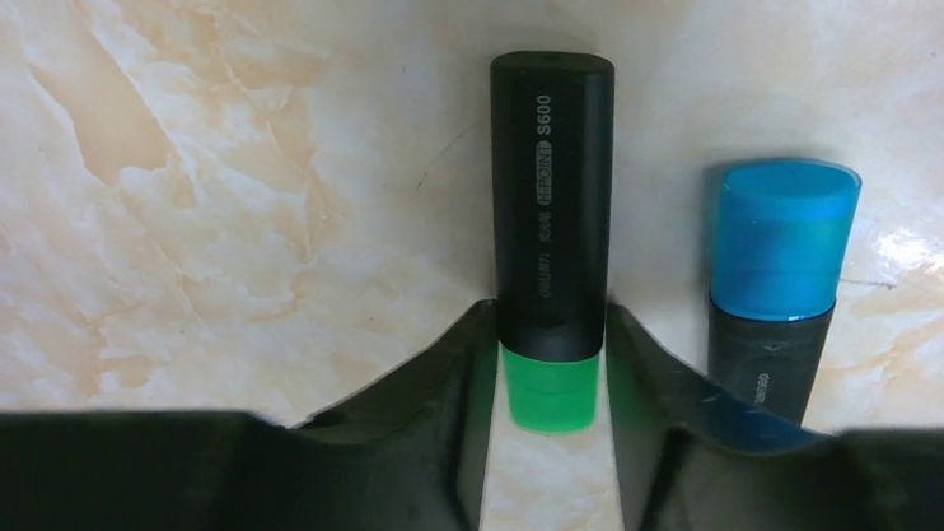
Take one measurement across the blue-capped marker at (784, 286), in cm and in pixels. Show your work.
Real span ≈ 2.6 cm
Edge pixels: (713, 270), (834, 297)
Span in pixels = √((834 - 713)² + (297 - 270)²) = 124 px
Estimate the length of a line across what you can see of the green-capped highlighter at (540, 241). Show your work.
Real span ≈ 2.6 cm
Edge pixels: (495, 241), (608, 241)
Span in pixels = 608 - 495 = 113 px
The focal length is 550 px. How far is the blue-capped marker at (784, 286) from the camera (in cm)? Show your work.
Distance from the camera = focal length · real span / span in pixels = 550 · 2.6 / 124 = 11.5 cm
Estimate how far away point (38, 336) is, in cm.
19.9
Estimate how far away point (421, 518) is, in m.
0.068
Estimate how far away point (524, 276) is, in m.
0.126
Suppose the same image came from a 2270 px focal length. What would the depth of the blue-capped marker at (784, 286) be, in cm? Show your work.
Distance from the camera = focal length · real span / span in pixels = 2270 · 2.6 / 124 = 47.6 cm
